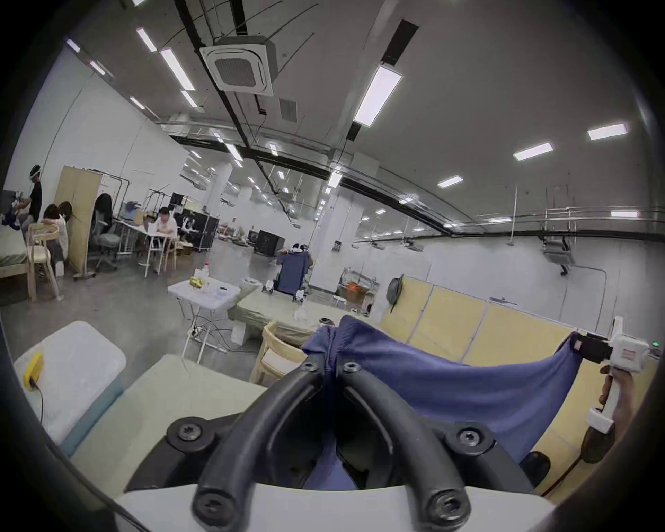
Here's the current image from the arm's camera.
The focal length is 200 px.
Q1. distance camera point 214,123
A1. 5365 millimeters

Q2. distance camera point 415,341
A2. 2387 millimeters

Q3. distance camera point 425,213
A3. 7781 millimeters

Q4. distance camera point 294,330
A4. 1933 millimeters

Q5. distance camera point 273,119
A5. 5516 millimeters

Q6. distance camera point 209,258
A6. 5359 millimeters

